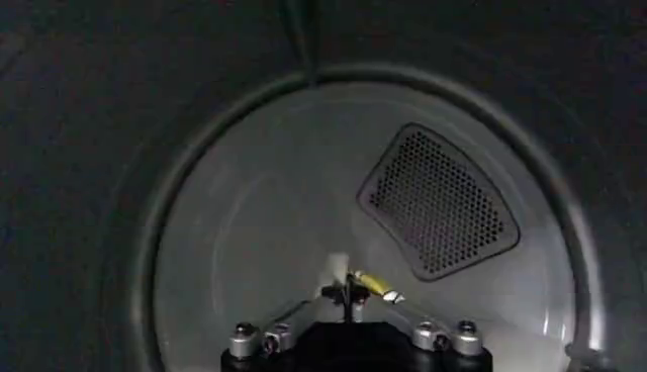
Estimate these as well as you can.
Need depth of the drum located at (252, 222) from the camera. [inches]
Looks like 18.9 in.
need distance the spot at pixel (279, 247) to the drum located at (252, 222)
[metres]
0.052 m
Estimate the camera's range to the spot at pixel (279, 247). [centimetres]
Depth: 47.7 cm.
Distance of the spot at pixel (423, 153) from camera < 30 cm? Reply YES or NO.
NO
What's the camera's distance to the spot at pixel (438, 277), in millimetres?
Estimated at 445 mm.
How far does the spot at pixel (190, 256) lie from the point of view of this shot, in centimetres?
The camera is 46.5 cm from the spot at pixel (190, 256).
